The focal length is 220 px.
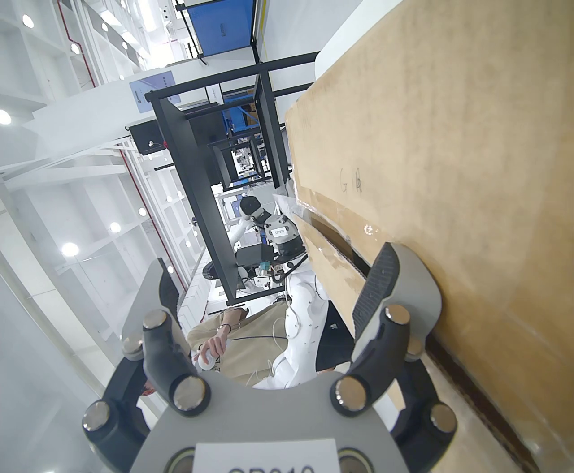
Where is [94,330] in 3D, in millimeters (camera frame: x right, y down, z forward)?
(-2987, 1506, 3410)

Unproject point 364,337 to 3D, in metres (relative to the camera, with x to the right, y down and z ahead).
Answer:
(0.031, 0.037, 0.078)

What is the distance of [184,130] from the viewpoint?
0.809 m

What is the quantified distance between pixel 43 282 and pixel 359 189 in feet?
14.825

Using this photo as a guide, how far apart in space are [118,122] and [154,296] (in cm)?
433.9

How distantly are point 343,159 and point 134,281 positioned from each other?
5.313m

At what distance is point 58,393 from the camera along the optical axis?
290.0 cm

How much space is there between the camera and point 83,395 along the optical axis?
10.584 ft

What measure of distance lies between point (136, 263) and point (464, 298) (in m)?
5.404

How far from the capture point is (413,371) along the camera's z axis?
3.01 inches

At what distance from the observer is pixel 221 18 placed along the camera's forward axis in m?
2.948

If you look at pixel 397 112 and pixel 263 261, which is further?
pixel 263 261

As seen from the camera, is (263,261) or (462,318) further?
(263,261)

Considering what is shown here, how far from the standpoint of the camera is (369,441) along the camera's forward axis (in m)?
0.048

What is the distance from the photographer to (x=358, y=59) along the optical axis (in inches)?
3.51

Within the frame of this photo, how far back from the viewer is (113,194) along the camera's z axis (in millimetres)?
4331

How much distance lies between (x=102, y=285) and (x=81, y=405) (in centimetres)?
189.2

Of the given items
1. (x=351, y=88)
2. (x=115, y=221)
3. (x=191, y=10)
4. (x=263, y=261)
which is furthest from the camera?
(x=115, y=221)

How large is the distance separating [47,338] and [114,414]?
465.0cm

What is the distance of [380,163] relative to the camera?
98mm

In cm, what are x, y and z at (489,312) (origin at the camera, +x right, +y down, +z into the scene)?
(6.5, 2.3, 6.2)

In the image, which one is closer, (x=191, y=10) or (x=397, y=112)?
(x=397, y=112)

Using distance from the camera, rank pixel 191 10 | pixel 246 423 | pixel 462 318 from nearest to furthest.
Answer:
pixel 246 423 → pixel 462 318 → pixel 191 10
